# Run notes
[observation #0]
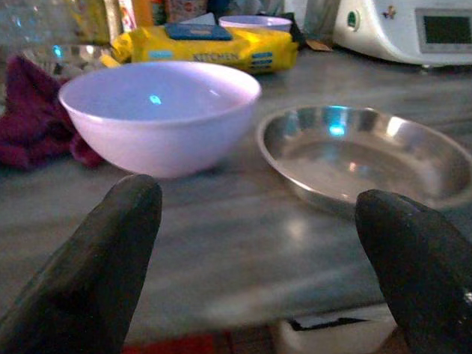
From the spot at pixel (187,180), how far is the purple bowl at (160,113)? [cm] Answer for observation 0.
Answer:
7.6
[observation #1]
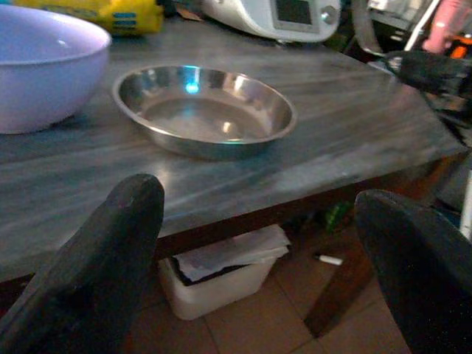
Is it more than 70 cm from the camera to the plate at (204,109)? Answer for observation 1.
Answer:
No
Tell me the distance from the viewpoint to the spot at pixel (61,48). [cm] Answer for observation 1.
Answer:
25.2
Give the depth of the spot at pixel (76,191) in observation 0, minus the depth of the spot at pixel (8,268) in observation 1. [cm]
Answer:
7.6
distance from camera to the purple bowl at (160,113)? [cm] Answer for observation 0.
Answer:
27.3
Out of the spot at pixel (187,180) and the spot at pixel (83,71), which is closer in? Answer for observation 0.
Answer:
spot at pixel (187,180)
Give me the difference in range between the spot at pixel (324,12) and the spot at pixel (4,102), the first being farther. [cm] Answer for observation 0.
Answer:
41.4
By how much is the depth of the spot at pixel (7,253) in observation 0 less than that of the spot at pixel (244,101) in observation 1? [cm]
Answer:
14.0
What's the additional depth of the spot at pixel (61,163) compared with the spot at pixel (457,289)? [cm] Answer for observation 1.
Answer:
14.1
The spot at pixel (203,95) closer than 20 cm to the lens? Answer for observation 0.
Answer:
No
